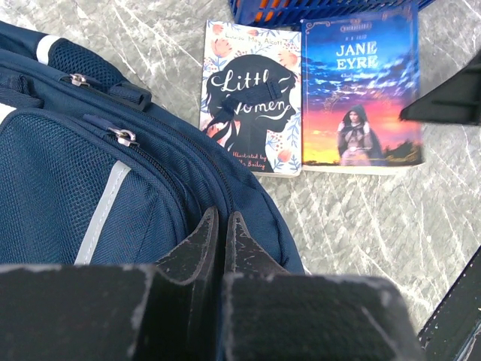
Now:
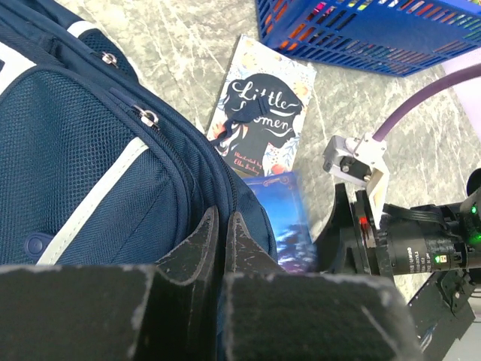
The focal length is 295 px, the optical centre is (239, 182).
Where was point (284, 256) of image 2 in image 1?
hidden
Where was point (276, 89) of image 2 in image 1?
[261, 68]
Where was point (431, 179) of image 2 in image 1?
hidden
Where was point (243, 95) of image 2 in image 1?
[225, 88]
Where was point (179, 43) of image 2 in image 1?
[146, 47]
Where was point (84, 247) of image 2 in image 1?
hidden
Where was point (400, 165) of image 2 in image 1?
hidden
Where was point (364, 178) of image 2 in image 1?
moved
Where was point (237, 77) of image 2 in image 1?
[213, 70]
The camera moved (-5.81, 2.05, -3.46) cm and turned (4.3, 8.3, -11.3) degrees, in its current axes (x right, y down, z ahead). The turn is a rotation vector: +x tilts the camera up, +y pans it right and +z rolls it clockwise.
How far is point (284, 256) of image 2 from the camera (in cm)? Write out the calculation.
Match in image 1: hidden, so can't triangulate
Depth ≈ 31.5 cm
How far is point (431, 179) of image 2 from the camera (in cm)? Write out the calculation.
Match in image 1: hidden, so can't triangulate
Depth ≈ 57.7 cm
